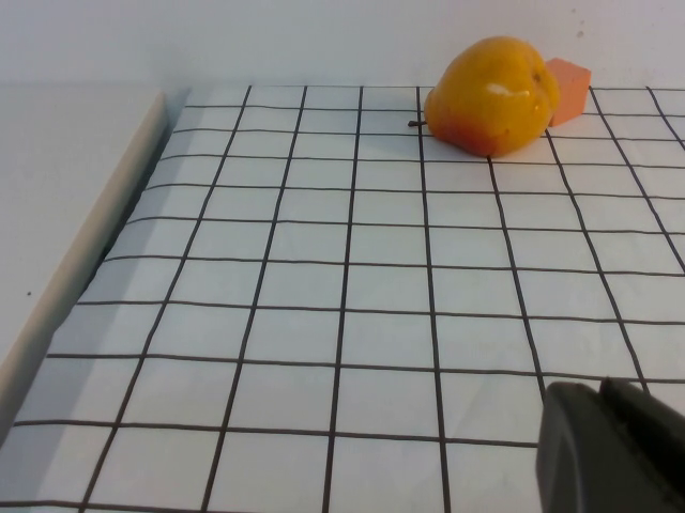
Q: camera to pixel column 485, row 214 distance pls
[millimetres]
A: 426 millimetres
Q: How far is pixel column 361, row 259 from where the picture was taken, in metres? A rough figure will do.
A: 0.39 metres
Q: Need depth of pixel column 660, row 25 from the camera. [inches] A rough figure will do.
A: 21 inches
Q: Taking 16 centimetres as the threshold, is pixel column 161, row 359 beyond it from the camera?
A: Yes
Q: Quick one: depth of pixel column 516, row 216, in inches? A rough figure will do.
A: 17 inches
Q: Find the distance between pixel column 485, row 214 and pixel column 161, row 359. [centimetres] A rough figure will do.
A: 22 centimetres
